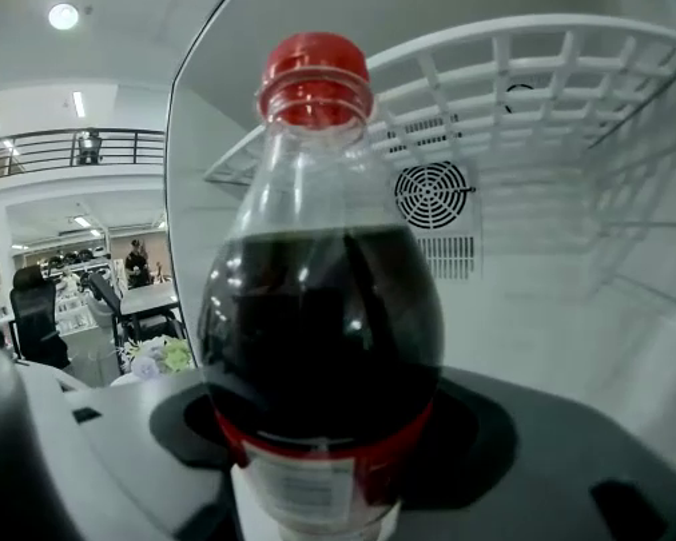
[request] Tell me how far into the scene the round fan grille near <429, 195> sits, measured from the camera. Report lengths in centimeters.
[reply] 20.3 centimeters
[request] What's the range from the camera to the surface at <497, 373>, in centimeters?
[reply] 19.3 centimeters
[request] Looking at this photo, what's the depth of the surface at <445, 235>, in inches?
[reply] 8.3 inches
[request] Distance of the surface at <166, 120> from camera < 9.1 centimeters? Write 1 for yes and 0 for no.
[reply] 0
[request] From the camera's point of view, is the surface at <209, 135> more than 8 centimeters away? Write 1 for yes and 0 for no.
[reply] 1
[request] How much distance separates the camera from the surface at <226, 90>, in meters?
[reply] 0.151 meters
